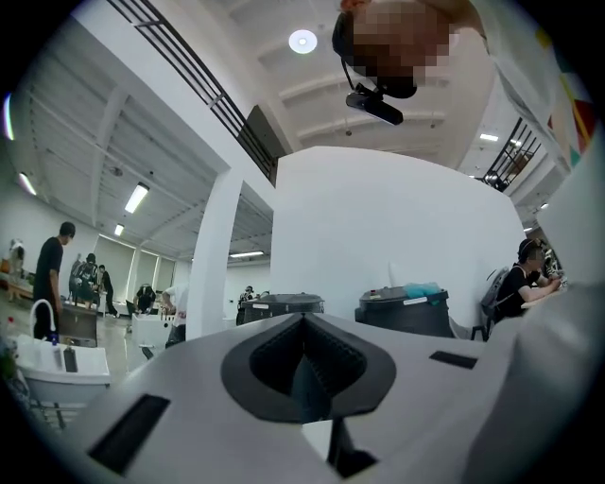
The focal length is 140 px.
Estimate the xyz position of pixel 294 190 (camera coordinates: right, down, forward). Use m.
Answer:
(-0.119, -0.872, 2.258)

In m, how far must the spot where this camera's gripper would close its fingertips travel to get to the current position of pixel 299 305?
0.818

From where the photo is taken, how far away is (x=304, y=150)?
2542 millimetres

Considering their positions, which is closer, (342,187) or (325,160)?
(342,187)

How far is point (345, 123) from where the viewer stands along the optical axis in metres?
3.801

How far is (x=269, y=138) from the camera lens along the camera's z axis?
3.999 m

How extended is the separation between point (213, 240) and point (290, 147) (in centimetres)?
369.2

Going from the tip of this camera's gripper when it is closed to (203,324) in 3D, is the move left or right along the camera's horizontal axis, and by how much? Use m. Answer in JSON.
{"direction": "left", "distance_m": 0.740}

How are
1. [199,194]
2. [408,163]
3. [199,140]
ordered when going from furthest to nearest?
1. [199,194]
2. [408,163]
3. [199,140]

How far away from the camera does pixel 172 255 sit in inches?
185.77

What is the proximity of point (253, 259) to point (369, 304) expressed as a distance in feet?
15.761

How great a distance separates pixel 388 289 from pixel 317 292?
0.912 metres

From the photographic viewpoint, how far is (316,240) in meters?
1.857

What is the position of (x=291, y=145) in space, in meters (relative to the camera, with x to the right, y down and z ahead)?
(-0.290, -2.839, 3.636)

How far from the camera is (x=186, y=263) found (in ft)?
17.076

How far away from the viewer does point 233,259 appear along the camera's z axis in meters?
5.102

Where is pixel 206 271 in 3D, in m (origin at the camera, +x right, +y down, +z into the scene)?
(-0.745, 0.221, 0.992)

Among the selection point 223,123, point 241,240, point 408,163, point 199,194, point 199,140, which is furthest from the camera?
point 241,240

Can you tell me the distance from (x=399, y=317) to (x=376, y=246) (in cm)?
110.9

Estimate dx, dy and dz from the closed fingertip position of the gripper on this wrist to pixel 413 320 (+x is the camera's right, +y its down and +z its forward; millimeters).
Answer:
(572, 349, 468)

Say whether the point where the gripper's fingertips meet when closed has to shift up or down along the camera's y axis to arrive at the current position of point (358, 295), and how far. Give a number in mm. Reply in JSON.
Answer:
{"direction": "down", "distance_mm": 526}

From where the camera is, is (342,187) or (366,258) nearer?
(366,258)

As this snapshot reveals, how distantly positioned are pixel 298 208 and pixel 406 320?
1878 millimetres

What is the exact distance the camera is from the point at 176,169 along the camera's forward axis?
4.834 feet

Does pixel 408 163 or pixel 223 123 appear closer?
pixel 223 123

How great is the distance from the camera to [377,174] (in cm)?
188.5

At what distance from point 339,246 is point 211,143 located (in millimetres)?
1810
